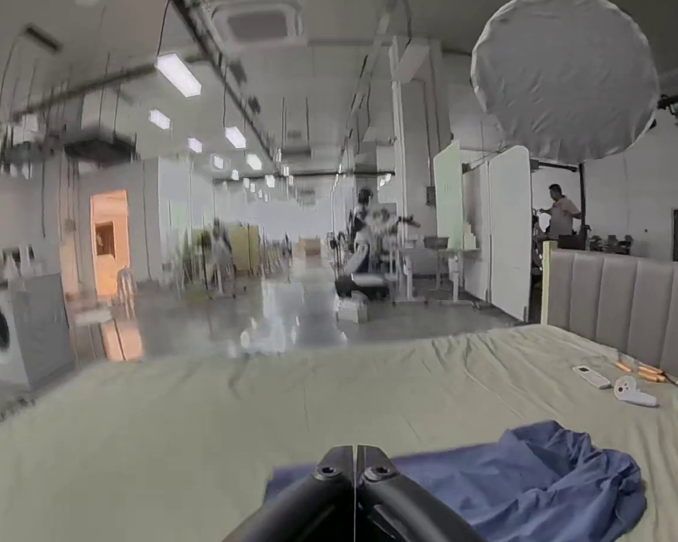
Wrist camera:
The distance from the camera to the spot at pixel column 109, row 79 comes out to 4.00 meters.
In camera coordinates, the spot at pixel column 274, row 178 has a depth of 7.74 meters.
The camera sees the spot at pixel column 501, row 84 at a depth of 1.23 meters.
